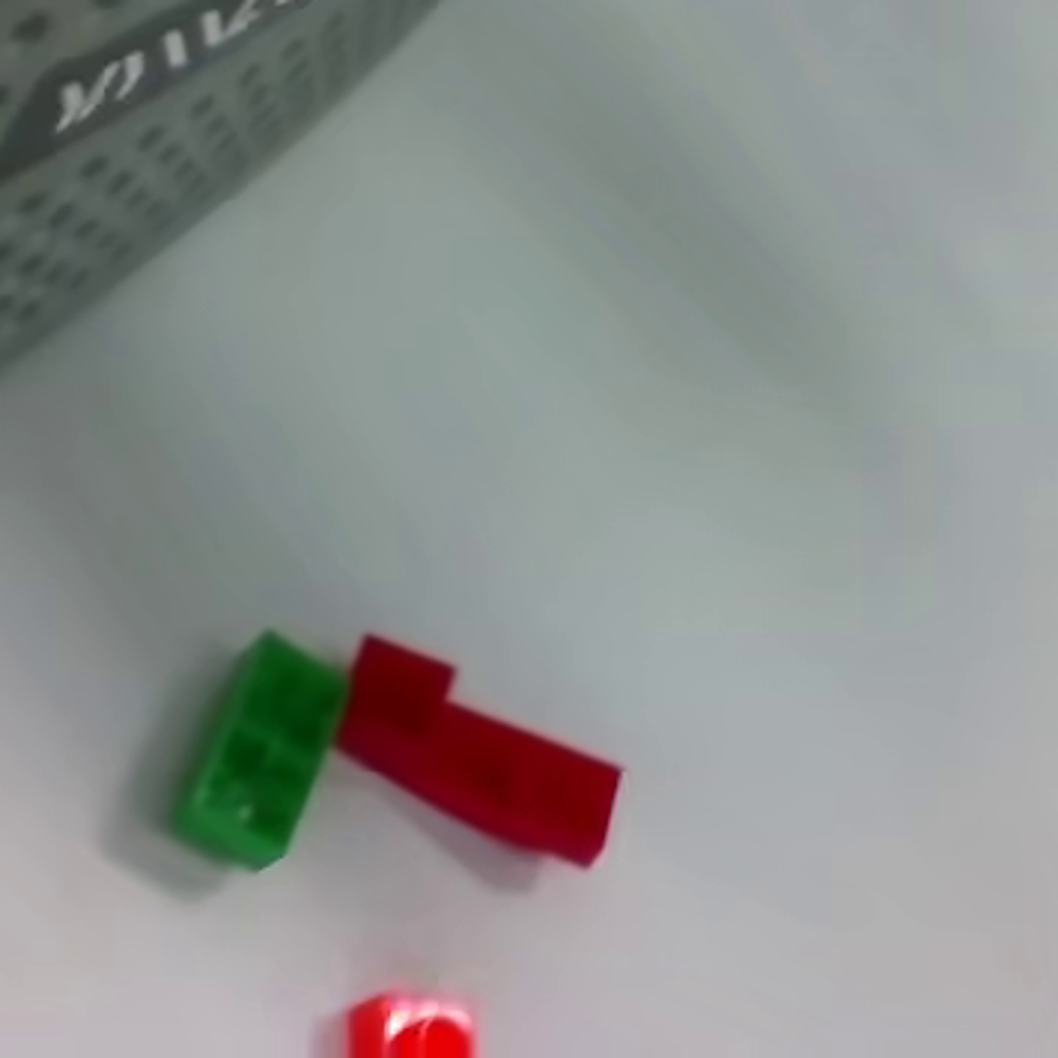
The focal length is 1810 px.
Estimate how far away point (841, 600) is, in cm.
36.3
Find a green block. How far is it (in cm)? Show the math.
Pixel: (254, 746)
Opposite edges: (215, 859), (304, 650)
Size in the image = sqrt((304 - 215)^2 + (859 - 650)^2) = 227 px
Real size: about 3.3 cm
Distance from the camera = focal length * real size / size in the image = 1810 * 3.3 / 227 = 26.3 cm
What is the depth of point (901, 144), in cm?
46.0
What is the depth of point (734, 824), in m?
0.319
